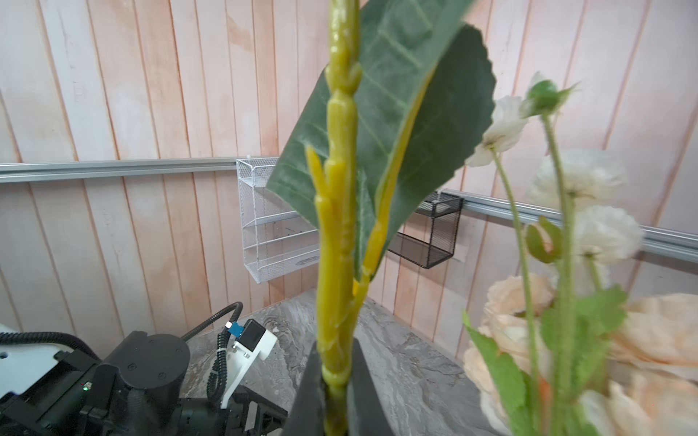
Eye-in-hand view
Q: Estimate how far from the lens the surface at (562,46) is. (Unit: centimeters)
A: 41.4 cm
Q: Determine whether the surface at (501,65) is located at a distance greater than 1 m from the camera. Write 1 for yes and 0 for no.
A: 0
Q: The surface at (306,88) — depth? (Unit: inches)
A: 30.3 in
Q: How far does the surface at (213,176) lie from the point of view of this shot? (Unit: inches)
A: 26.0 in
